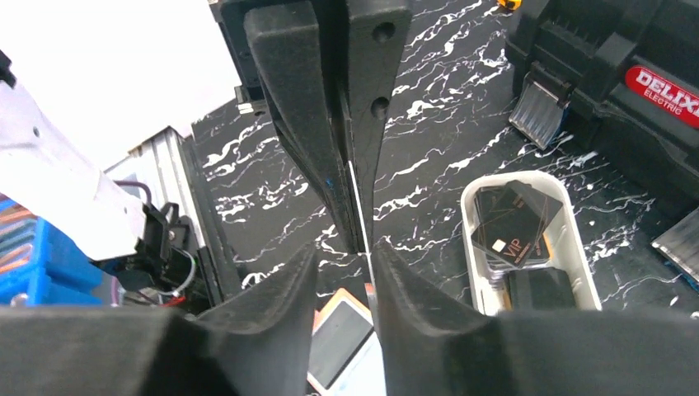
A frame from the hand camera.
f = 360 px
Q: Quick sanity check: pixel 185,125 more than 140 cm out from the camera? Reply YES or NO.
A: NO
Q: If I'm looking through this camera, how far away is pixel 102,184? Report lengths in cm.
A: ~34.4 cm
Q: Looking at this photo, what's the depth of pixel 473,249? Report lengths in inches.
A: ~14.5 in
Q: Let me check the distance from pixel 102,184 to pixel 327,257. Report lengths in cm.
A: ~26.5 cm
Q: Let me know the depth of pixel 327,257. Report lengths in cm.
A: ~47.7 cm
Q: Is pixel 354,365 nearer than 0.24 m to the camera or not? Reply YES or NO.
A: NO
